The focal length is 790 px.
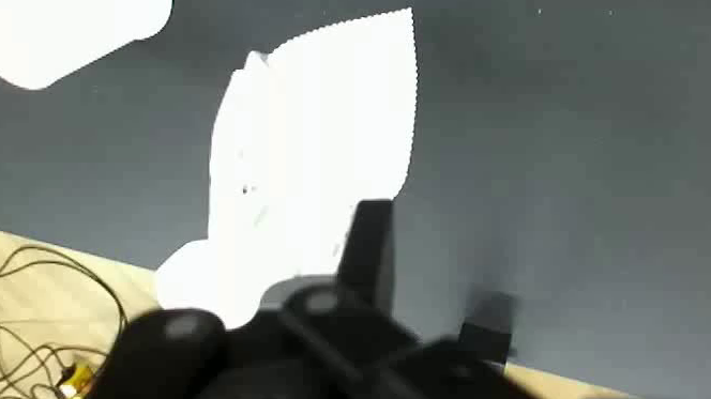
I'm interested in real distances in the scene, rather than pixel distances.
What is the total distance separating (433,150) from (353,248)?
463 millimetres

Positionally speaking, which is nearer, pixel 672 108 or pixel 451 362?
pixel 451 362

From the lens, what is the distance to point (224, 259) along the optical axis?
1.105 feet

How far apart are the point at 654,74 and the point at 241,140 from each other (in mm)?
296

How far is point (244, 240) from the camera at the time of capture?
330mm

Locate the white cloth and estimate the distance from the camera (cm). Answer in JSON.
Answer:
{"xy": [323, 122], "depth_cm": 33.1}

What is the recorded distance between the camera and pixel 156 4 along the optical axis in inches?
23.09

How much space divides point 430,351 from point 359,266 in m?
0.035

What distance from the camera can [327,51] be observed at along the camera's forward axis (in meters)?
0.351

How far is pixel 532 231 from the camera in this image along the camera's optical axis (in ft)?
2.001

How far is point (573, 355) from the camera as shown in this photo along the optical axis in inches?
26.70

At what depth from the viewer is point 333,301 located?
0.118m

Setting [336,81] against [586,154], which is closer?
[336,81]

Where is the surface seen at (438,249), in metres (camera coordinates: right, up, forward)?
(0.069, -0.042, 0.654)

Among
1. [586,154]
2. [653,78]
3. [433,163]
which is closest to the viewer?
[653,78]

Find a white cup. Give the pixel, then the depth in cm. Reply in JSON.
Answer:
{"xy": [72, 5], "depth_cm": 52.1}

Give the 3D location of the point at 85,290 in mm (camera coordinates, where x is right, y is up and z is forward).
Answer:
(-696, -233, 2194)

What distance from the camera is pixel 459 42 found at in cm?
53.0

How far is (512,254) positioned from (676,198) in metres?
0.141
